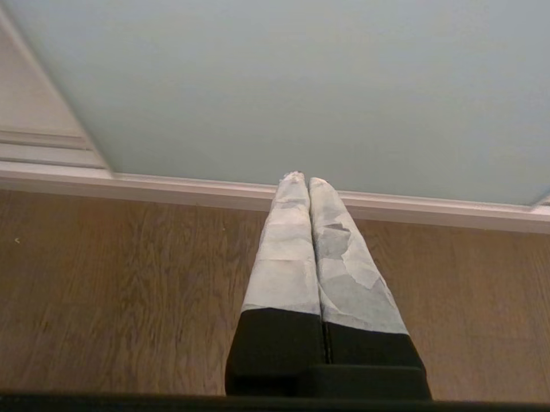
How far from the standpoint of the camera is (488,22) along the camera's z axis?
40.6cm

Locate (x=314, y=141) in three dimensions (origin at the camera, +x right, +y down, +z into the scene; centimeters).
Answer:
(6.5, -10.6, 61.3)

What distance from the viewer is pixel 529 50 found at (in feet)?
1.437

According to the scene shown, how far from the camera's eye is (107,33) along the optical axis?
0.434 m

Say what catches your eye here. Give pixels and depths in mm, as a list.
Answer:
- floor (74, 286): 668 mm

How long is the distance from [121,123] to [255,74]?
0.816ft

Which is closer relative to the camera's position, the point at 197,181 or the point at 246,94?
the point at 246,94

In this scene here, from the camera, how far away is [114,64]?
48.0 centimetres

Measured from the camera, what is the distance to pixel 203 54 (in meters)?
0.460

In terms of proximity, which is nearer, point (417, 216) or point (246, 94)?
point (246, 94)

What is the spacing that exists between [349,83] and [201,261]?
41.0cm

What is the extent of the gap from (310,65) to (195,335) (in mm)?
474

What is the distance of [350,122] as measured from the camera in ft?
1.855

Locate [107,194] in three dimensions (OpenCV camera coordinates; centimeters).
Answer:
(-33.8, -2.2, 74.3)

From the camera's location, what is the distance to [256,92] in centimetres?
52.1

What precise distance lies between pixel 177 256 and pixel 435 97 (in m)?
0.509

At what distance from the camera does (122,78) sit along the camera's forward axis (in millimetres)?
500
